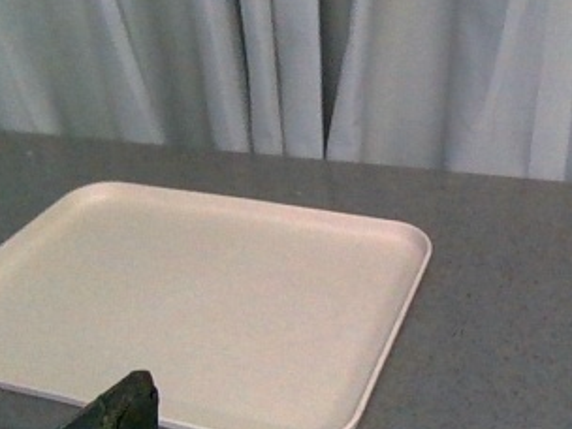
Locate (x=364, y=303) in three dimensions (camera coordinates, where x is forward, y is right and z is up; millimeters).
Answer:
(502, 53, -60)

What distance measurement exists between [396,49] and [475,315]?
0.24 metres

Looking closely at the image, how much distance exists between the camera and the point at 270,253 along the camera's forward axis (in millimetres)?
570

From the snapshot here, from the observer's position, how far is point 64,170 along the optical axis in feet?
2.37

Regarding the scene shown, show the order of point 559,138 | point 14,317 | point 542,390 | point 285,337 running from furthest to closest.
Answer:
point 559,138 > point 14,317 > point 285,337 > point 542,390

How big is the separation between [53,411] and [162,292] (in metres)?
0.12

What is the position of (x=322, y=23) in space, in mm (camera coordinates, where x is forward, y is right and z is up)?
(617, 31, 156)

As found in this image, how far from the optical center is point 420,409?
16.26 inches

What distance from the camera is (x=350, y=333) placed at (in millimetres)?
476

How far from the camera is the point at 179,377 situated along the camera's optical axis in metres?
0.46

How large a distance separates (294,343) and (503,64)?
0.877 ft

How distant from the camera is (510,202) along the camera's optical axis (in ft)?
1.96

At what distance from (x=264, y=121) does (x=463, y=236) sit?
0.22 meters

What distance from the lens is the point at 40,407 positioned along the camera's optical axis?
45.2 cm

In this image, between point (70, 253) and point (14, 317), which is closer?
point (14, 317)

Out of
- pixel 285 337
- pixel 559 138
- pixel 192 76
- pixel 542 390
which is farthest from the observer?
pixel 192 76

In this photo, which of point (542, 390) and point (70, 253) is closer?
point (542, 390)

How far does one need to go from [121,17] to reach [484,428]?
0.47m

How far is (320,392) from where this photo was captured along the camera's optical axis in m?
0.43

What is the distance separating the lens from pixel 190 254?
0.58m

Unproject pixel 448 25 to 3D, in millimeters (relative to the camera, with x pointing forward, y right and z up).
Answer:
(582, 129, 150)

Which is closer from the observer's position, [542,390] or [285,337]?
[542,390]

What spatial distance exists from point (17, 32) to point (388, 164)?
1.188ft
